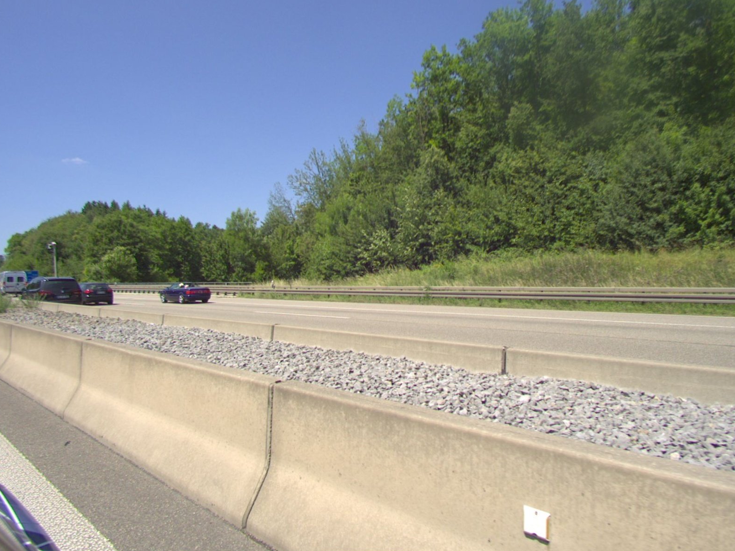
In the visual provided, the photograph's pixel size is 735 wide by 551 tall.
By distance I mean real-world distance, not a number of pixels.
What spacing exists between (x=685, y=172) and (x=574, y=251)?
6426 millimetres

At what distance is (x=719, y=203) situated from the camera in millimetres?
22141

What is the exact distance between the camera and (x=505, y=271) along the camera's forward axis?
994 inches

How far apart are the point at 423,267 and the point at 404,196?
316 inches

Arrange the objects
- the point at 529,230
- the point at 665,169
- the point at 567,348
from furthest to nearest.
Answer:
the point at 529,230 → the point at 665,169 → the point at 567,348

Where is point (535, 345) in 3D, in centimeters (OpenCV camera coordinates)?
(343, 139, 941)

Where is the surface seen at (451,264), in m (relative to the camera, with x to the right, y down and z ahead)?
(5.09, -0.66, 28.12)

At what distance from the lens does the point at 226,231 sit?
175 feet

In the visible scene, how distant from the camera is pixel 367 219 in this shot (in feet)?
123

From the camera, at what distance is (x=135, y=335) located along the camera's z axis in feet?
22.7

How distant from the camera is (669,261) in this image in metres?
21.3

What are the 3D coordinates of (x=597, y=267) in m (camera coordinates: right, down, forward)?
(11.10, -0.39, 22.20)

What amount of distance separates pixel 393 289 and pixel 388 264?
944cm

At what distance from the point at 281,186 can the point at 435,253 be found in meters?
43.8

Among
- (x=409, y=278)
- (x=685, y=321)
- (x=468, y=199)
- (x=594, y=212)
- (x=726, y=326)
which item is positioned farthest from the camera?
(x=468, y=199)

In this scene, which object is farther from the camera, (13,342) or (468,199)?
(468,199)

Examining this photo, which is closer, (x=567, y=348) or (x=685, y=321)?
(x=567, y=348)

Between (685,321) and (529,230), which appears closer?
(685,321)

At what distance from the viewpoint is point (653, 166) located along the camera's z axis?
23685 millimetres

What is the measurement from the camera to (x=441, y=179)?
116 ft

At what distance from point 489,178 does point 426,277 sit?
1174cm

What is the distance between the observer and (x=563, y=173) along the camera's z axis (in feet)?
93.4

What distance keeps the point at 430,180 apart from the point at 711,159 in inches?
698
